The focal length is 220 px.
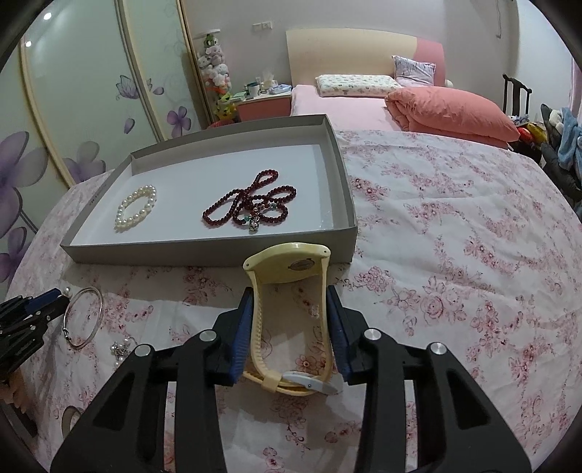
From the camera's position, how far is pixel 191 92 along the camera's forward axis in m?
1.583

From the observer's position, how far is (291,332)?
4.86 inches

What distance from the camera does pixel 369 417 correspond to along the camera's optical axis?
4.0 centimetres

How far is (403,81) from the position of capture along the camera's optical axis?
4.465 ft

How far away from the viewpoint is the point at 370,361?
2.47 inches

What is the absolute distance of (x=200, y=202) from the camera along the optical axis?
0.714ft

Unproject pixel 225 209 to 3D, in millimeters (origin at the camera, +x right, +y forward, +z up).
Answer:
(-61, 203, 25)

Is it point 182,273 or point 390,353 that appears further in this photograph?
point 182,273

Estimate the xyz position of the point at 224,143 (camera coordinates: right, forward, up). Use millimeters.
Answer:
(-93, 285, 129)

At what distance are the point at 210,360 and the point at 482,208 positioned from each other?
0.256 metres

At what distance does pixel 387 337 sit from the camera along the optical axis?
68 mm

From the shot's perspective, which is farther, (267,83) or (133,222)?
(267,83)

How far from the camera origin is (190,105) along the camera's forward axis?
1603mm

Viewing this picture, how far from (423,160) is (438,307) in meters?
0.190

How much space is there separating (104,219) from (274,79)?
2034mm

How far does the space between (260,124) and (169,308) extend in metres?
0.247

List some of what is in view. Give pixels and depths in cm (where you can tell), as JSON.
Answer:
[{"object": "pearl bracelet", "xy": [135, 207]}, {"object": "yellow watch", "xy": [287, 263], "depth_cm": 11.7}, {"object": "grey tray", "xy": [204, 253], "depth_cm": 14.4}, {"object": "dark red bead necklace", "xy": [251, 207]}]
